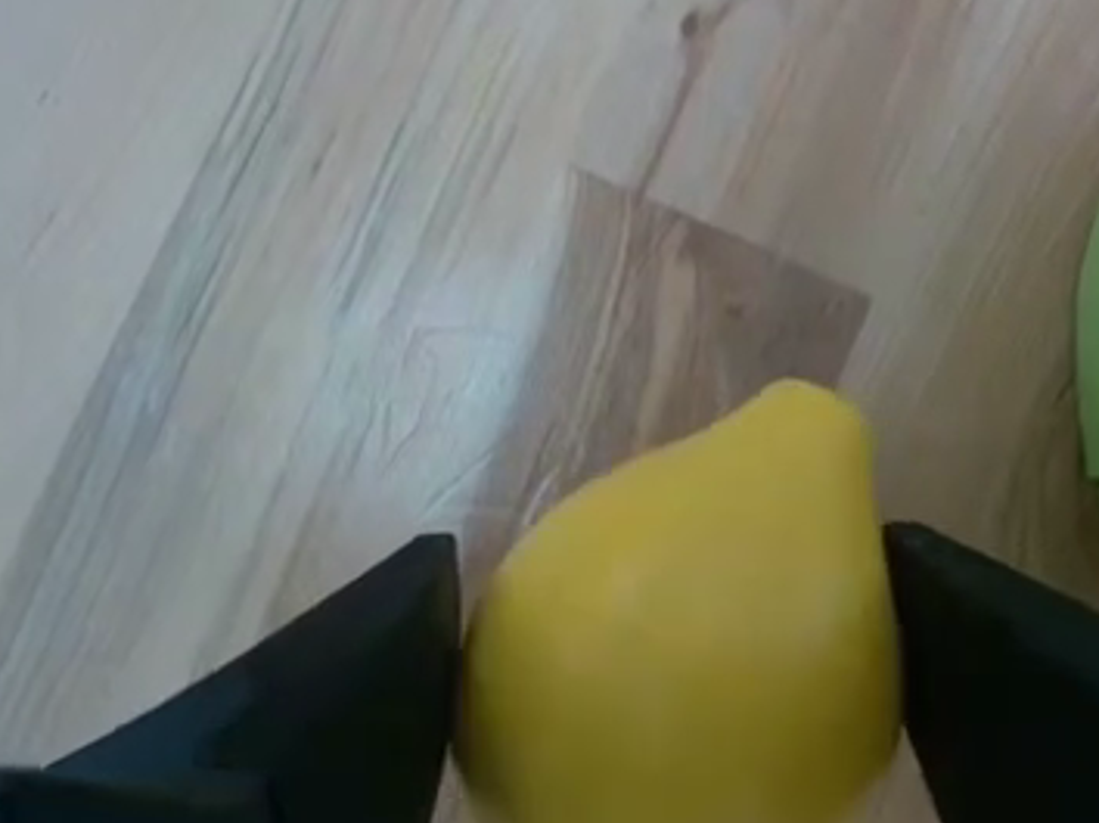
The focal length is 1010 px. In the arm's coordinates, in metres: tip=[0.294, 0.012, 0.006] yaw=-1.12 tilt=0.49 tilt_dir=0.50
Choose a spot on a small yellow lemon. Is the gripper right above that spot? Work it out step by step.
Small yellow lemon: pixel (684, 669)
Spot straight below the gripper: (664, 574)
Offset right in the image ≈ 0.001 m
Offset up in the image ≈ -0.008 m
Image right, in the arm's axes = (cos(yaw), sin(yaw)) = (cos(-1.12), sin(-1.12)) = (0.436, -0.900)
Image up, in the arm's axes = (-sin(yaw), cos(yaw)) = (0.900, 0.436)
Move = offset right × image right + offset up × image up = 0.001 × (0.436, -0.900) + (-0.008) × (0.900, 0.436) = (-0.007, -0.004) m
Target = tip + move = (0.294, 0.012) + (-0.007, -0.004) = (0.287, 0.008) m
Length of the move = √((-0.007)² + (-0.004)²) = 0.008 m
Lined up (within 0.02 m)? 0.008 < 0.02, so yes
